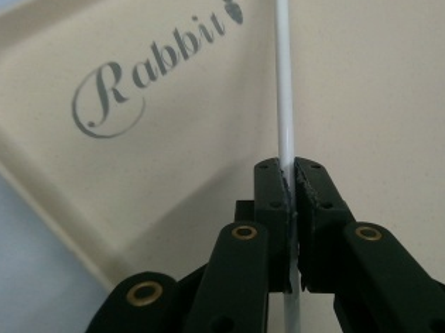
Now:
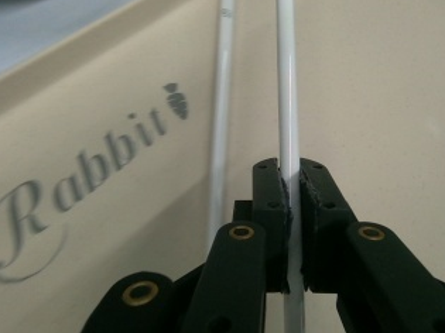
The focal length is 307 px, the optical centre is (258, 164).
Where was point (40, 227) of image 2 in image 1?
[122, 99]
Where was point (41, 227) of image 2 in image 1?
[123, 99]
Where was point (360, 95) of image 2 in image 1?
[393, 17]
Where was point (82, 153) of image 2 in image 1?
[154, 43]
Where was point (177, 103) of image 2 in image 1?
[233, 11]
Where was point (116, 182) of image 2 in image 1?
[184, 69]
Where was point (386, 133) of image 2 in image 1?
[417, 49]
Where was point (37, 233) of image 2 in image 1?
[120, 103]
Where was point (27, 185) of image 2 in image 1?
[109, 65]
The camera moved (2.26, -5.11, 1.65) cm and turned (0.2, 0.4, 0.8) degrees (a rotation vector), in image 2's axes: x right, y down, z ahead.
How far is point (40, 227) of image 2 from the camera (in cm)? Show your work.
Same point in image 1: (122, 99)
Lens distortion: small
With the camera's turn undone = (122, 99) rotated by (-0.2, -0.4, -0.8) degrees = (119, 102)
Parallax in y = 102 - 227 = -125 px
Pixels from centre = 102 - 164 = -62 px
Depth = (focal length * move down - pixels from centre * move ahead) / parallax = (307 * (-5.11) - (-62) * 1.65) / (-125) = (-1568.77 - (-102.3)) / (-125) = -1466.47 / (-125) = 11.7 cm
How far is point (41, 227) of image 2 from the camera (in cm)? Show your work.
Same point in image 1: (123, 99)
Lens distortion: small
With the camera's turn undone = (123, 99) rotated by (-0.2, -0.4, -0.8) degrees = (120, 102)
Parallax in y = 102 - 227 = -125 px
Pixels from centre = 102 - 164 = -62 px
Depth = (focal length * move down - pixels from centre * move ahead) / parallax = (307 * (-5.11) - (-62) * 1.65) / (-125) = (-1568.77 - (-102.3)) / (-125) = -1466.47 / (-125) = 11.7 cm
